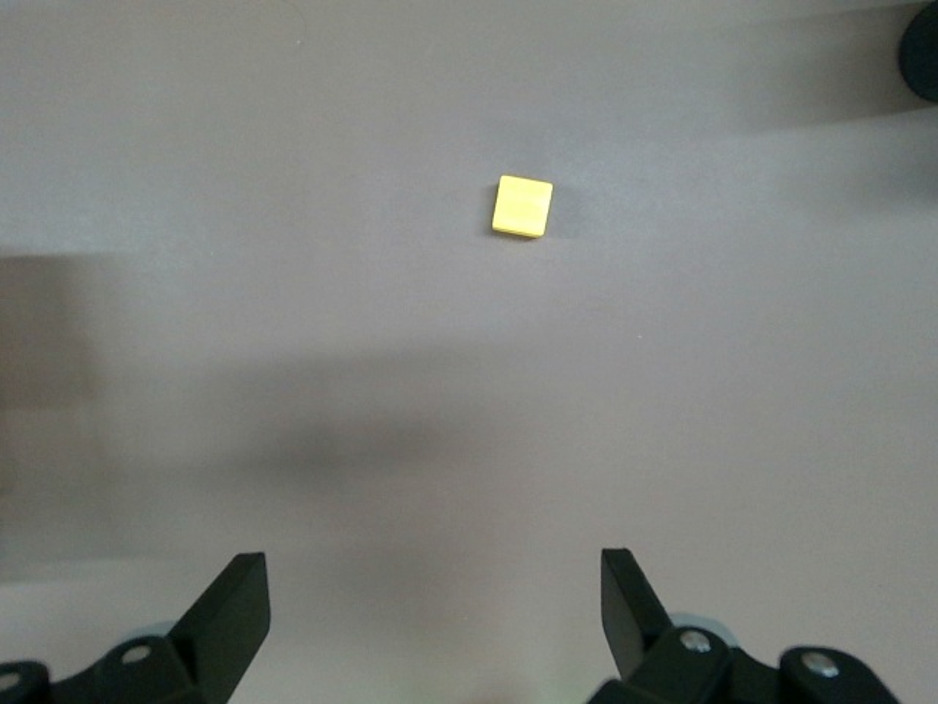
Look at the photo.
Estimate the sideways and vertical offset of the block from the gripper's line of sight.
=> 6.0 centimetres right and 15.5 centimetres up
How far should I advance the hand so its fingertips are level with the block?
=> approx. 38.9 centimetres
